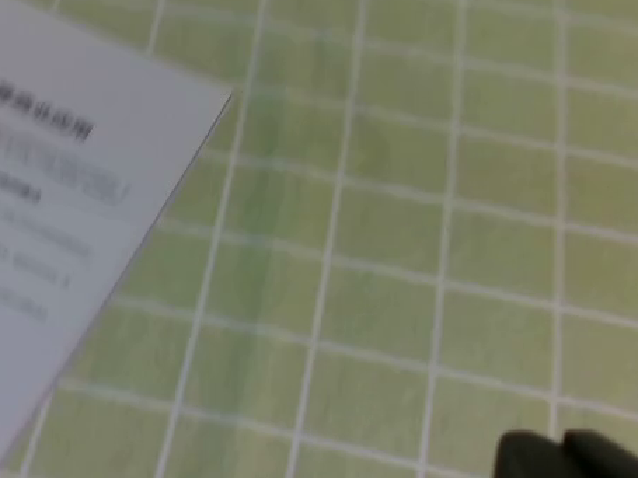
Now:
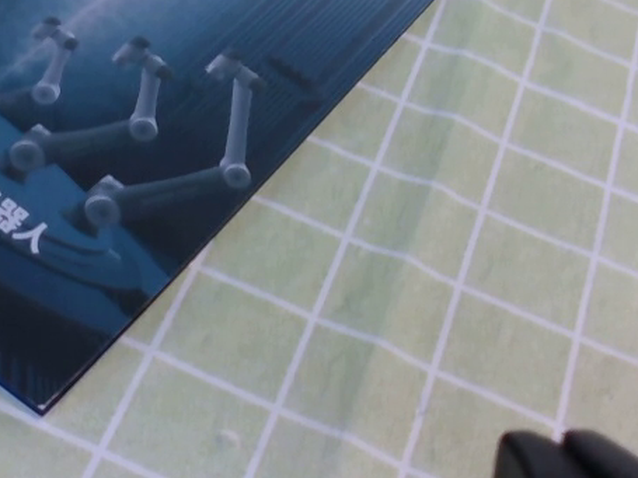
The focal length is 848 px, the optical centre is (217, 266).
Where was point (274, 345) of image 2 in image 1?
out of view
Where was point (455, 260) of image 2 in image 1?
[287, 412]
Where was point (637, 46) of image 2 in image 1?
[462, 97]
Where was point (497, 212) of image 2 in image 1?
[326, 343]
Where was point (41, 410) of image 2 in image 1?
out of view
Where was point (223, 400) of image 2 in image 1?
out of view
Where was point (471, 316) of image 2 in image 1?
[310, 474]
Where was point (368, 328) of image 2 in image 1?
out of view
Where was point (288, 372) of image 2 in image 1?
out of view
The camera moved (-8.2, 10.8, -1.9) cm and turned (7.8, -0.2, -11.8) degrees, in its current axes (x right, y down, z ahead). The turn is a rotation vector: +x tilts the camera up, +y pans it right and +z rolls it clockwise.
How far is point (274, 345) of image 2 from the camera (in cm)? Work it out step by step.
Match in image 1: out of view, so can't triangulate
Depth ≈ 30.6 cm
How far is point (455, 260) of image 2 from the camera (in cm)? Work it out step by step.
Match in image 1: (287, 412)
Lens distortion: small
Corrected for the turn = (287, 412) rotated by (-7.8, 0.2, 11.8) degrees = (248, 546)
Shift in y = 546 − 260 = 286 px
Pixels from centre = 546 − 266 = 280 px
Depth = (focal length × move down − pixels from centre × move ahead) / shift = (848 × 10.8 − 280 × (-1.9)) / 286 = (9158.4 − (-532)) / 286 = 9690.4 / 286 = 33.9 cm
